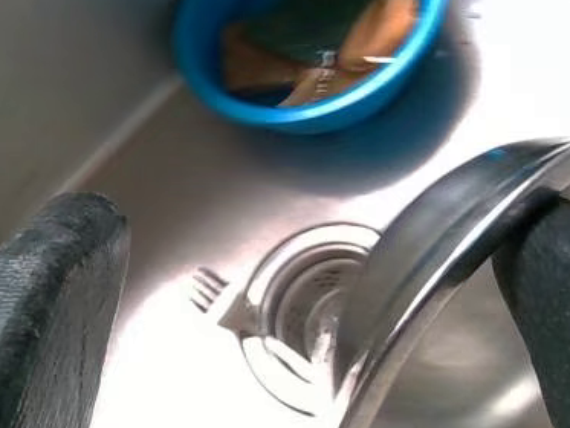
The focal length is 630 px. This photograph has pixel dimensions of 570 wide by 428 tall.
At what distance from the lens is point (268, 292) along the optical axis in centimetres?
31.6

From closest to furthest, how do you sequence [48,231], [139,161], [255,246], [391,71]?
[48,231] < [391,71] < [255,246] < [139,161]

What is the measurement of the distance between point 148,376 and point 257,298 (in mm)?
76

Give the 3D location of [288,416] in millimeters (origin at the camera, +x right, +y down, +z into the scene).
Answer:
(1, 98, 299)

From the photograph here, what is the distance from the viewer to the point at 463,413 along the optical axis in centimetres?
14.7

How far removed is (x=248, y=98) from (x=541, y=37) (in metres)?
0.163

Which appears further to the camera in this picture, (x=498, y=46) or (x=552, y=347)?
(x=498, y=46)

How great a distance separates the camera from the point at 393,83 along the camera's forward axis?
30.2 centimetres

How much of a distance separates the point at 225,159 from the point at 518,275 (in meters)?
0.283

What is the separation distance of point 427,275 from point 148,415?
27.0 centimetres

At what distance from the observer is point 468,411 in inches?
5.80

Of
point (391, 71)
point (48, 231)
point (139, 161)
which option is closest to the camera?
point (48, 231)

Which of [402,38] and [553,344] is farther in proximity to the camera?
[402,38]

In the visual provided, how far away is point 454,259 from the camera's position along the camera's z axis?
8.8 cm

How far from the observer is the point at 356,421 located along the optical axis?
0.089 m

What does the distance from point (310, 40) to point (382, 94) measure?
6.5 cm

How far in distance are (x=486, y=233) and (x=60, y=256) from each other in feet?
0.193

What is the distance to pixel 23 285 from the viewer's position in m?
0.067

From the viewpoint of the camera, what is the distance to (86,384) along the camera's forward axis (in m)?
0.080

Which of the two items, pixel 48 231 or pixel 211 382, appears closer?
pixel 48 231

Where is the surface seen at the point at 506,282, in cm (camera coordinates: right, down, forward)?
(3.5, 1.1, 9.8)

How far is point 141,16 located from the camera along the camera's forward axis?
0.364 m

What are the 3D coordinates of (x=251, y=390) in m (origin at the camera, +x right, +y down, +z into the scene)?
(-0.017, 0.089, 0.310)
